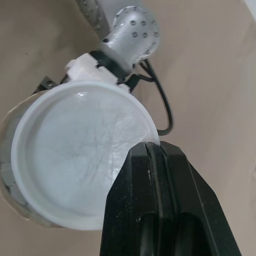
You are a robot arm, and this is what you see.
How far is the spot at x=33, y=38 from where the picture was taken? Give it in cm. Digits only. 23.3
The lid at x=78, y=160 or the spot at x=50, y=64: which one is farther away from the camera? spot at x=50, y=64
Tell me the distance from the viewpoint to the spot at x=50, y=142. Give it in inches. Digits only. 4.0
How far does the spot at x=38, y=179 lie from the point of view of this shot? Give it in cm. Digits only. 9.7
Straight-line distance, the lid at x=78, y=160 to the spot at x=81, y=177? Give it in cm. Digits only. 0.8
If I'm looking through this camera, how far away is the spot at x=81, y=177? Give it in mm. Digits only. 105
